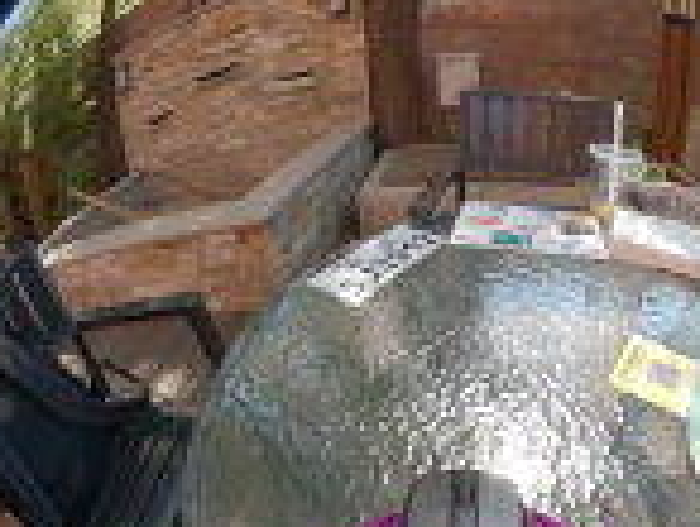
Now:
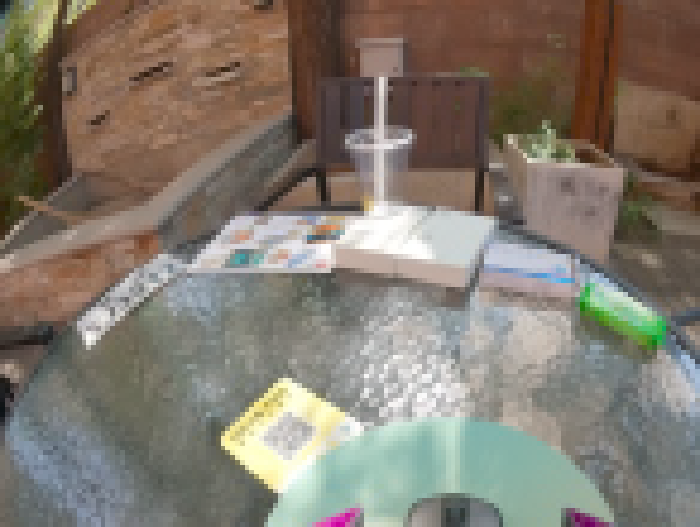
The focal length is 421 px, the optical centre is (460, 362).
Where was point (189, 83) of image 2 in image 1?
[261, 87]
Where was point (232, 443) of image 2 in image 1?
[622, 382]
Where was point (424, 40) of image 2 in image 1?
[499, 57]
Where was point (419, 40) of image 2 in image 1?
[494, 56]
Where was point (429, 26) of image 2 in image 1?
[502, 43]
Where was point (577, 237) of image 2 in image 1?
hidden
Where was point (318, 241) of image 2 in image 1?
[575, 233]
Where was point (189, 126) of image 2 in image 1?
[260, 131]
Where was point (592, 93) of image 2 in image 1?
[671, 117]
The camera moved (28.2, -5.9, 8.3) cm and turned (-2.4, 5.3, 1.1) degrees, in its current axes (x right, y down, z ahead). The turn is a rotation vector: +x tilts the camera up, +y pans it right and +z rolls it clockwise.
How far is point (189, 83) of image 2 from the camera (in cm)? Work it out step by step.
Same point in image 1: (261, 87)
Lens distortion: too large to triangulate
Depth ≈ 214.4 cm
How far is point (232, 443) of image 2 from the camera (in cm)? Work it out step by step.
Same point in image 1: (622, 382)
Lens distortion: too large to triangulate
Depth ≈ 28.0 cm
